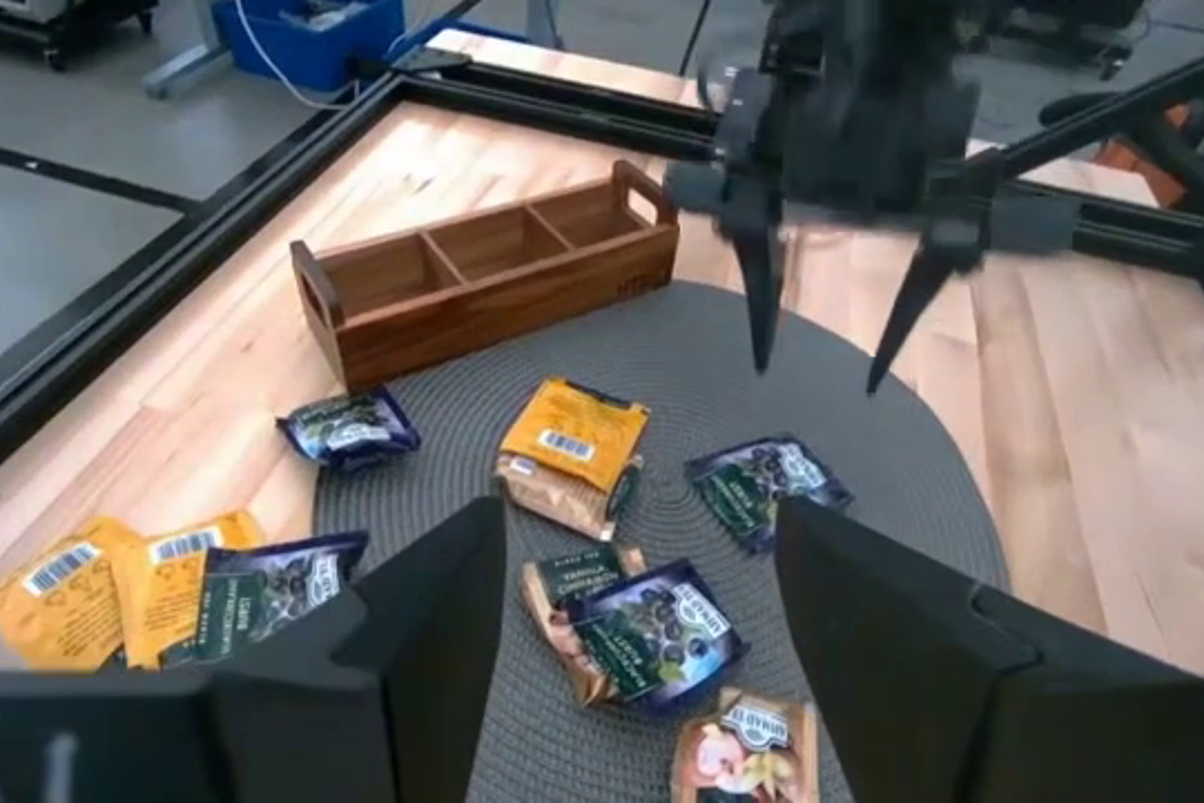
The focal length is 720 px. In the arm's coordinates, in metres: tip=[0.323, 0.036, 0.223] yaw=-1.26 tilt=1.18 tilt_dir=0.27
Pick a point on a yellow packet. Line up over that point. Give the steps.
Yellow packet: pixel (50, 610)
Going straight down, the gripper lands: below the image
Gap right in the image ≈ -0.224 m
Gap up in the image ≈ 0.103 m
Image right, in the arm's axes = (cos(yaw), sin(yaw)) = (cos(-1.26), sin(-1.26)) = (0.306, -0.952)
Image up, in the arm's axes = (-sin(yaw), cos(yaw)) = (0.952, 0.306)
Move = gap right × image right + gap up × image up = -0.224 × (0.306, -0.952) + 0.103 × (0.952, 0.306) = (0.030, 0.245) m
New position = tip + move = (0.323, 0.036) + (0.030, 0.245) = (0.353, 0.281) m
Distance to move = √(0.030² + 0.245²) = 0.247 m
Lined up before moving (within 0.02 m)? 0.247 ≥ 0.02, so no
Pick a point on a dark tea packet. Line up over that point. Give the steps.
Dark tea packet: pixel (346, 431)
Going straight down, the gripper lands: below the image
Gap right in the image ≈ -0.115 m
Gap up in the image ≈ 0.203 m
Image right, in the arm's axes = (cos(yaw), sin(yaw)) = (cos(-1.26), sin(-1.26)) = (0.306, -0.952)
Image up, in the arm's axes = (-sin(yaw), cos(yaw)) = (0.952, 0.306)
Move = gap right × image right + gap up × image up = -0.115 × (0.306, -0.952) + 0.203 × (0.952, 0.306) = (0.158, 0.172) m
New position = tip + move = (0.323, 0.036) + (0.158, 0.172) = (0.481, 0.208) m
Distance to move = √(0.158² + 0.172²) = 0.234 m
Lined up before moving (within 0.02 m)? 0.234 ≥ 0.02, so no
